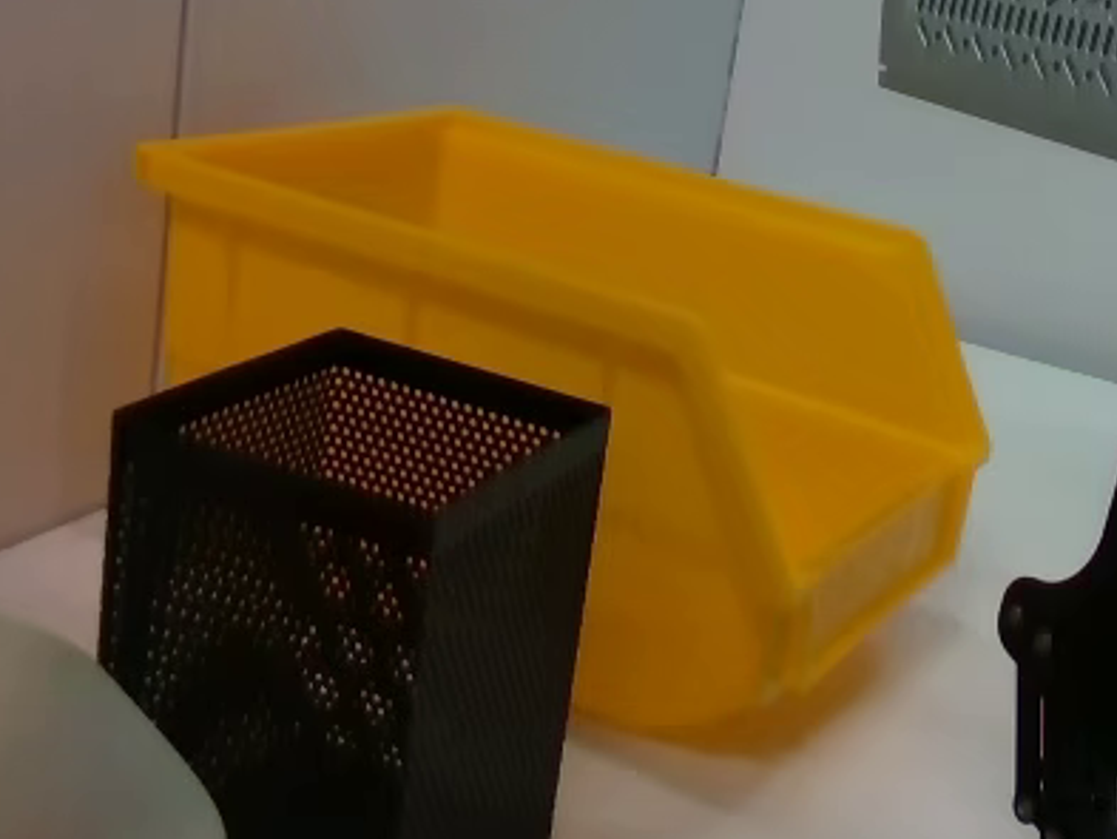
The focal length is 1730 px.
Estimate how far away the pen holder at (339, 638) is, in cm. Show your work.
Physical span ≈ 9.7 cm
Opposite edges: (99, 607), (578, 640)
Apparent span = √((578 - 99)² + (640 - 607)²) = 480 px
Depth = focal length · physical span / apparent span = 1730 · 9.7 / 480 = 35.0 cm
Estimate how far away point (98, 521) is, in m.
0.521
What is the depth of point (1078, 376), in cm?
82.5
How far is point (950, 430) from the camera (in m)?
0.526
